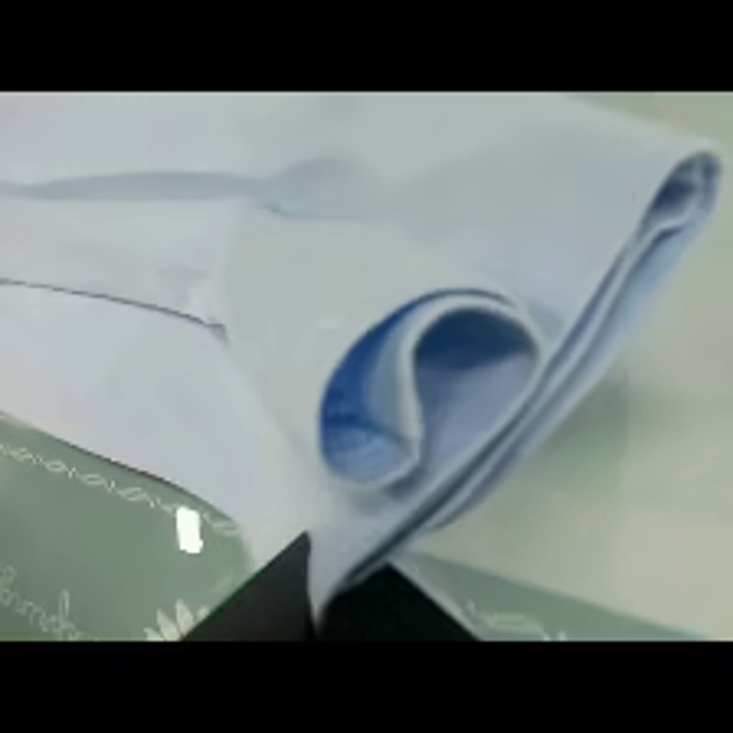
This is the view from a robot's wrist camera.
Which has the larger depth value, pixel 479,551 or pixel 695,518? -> Pixel 479,551
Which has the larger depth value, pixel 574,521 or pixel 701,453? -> Pixel 574,521
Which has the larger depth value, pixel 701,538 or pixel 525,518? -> Pixel 525,518
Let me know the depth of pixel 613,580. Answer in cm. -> 23.2 centimetres
